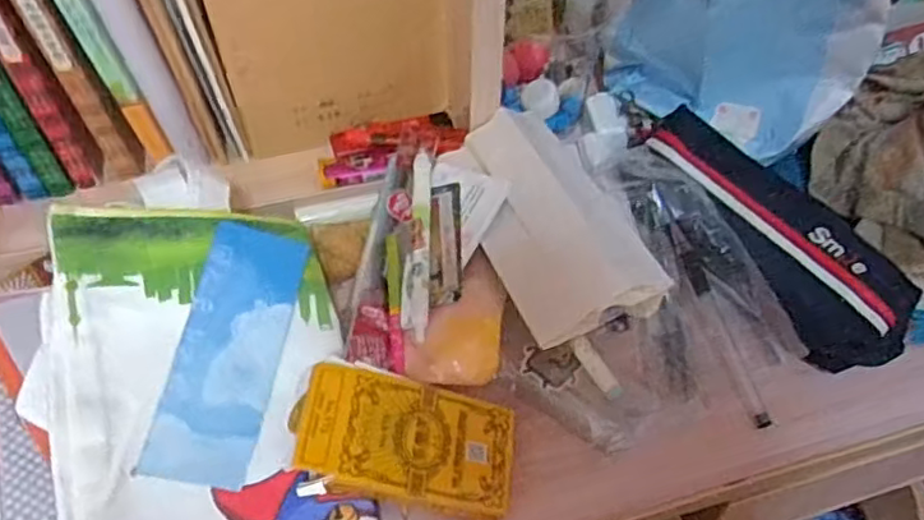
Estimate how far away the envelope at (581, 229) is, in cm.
42.9
